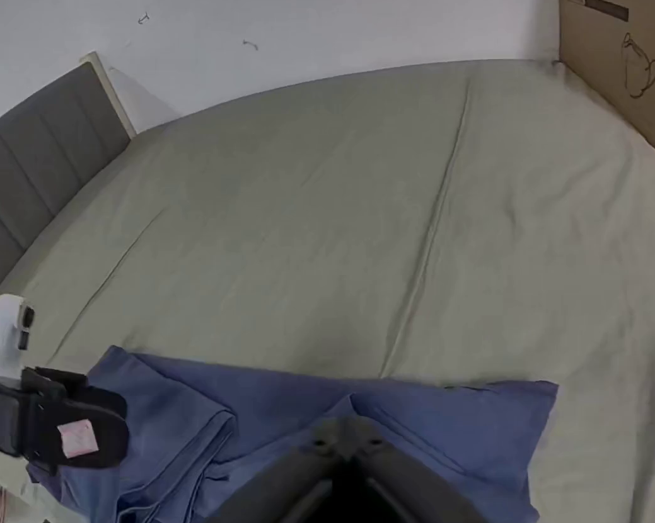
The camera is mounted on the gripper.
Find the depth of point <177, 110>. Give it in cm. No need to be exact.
117 centimeters
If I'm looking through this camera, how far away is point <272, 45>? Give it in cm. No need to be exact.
97 centimeters
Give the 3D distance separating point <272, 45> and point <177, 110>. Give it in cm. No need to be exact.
44 centimeters
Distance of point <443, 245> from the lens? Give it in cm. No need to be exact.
38 centimeters
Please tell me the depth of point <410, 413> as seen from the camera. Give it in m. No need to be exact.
0.24 meters
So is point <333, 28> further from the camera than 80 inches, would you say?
no
